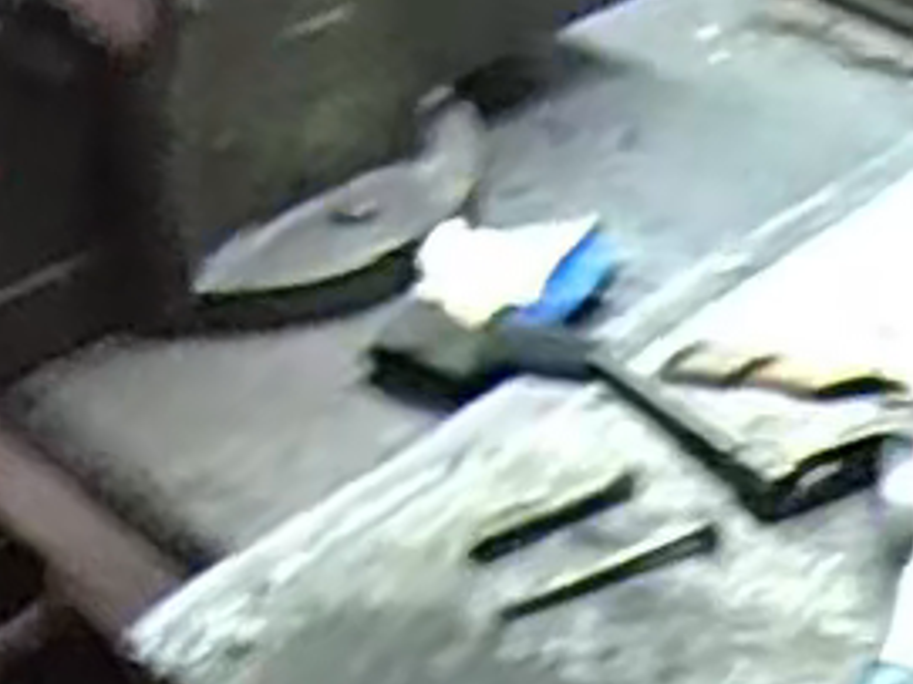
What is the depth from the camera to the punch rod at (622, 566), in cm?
82.5
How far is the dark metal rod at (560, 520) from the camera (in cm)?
84.9
